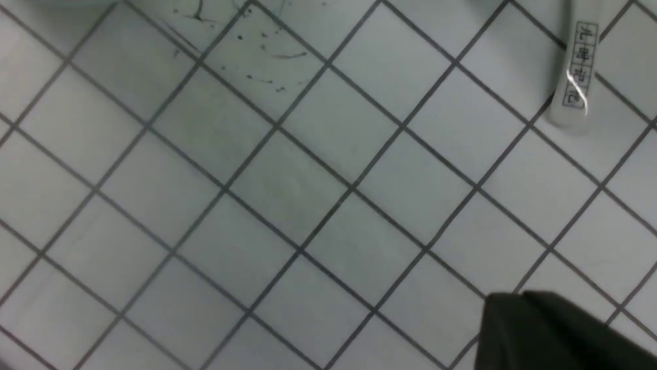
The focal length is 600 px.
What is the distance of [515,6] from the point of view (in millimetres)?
300

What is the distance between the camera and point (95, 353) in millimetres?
288

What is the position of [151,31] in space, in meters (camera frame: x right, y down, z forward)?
(-0.085, -0.074, 0.285)

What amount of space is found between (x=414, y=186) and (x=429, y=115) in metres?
0.04

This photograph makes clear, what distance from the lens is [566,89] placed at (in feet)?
0.97

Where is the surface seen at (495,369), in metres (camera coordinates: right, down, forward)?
(0.026, 0.028, 0.093)

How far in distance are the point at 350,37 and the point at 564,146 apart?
120mm

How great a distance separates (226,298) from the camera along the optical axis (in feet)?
0.96

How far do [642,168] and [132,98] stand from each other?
0.839 ft

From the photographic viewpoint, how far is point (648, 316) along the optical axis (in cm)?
31.4

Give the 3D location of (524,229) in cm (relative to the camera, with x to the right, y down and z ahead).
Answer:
(9.8, 2.3, 30.5)

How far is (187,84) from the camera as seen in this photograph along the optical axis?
0.29 m

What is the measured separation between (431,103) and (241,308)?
138 mm

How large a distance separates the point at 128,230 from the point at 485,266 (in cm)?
17.7

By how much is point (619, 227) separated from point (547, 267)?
4.2cm

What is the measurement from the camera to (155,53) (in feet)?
0.94

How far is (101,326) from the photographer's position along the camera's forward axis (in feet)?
0.94

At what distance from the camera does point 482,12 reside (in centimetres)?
29.9
